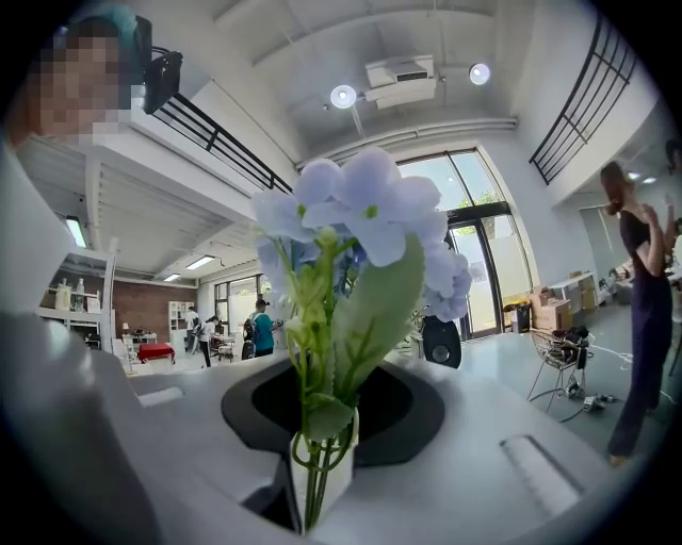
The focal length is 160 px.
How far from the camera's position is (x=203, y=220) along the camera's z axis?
2.093 metres

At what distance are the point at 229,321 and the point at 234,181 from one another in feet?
15.585

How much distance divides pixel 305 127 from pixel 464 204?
441.9 centimetres

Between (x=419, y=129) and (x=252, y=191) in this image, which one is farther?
(x=419, y=129)

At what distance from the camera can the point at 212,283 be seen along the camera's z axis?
477.0 cm

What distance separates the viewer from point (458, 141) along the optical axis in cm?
281.0

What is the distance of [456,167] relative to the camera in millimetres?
3022

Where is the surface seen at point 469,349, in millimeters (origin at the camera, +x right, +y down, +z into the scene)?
(2246, 1411, 2125)

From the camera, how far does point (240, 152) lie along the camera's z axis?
2060 millimetres

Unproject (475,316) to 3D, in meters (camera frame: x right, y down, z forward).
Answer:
(2.705, 0.970, 2.523)

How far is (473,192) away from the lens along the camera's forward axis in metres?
2.838

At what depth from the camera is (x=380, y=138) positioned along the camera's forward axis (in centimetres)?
319.4

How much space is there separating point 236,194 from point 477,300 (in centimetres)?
440.2

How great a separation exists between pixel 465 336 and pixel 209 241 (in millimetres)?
5055

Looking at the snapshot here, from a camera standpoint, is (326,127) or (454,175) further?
(326,127)

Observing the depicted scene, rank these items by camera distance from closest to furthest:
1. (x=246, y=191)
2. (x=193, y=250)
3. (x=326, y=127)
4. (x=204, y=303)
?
(x=246, y=191) < (x=193, y=250) < (x=326, y=127) < (x=204, y=303)

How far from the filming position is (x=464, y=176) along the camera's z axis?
2.959 metres

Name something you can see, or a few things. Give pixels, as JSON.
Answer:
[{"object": "blue flowers", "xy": [363, 225]}]
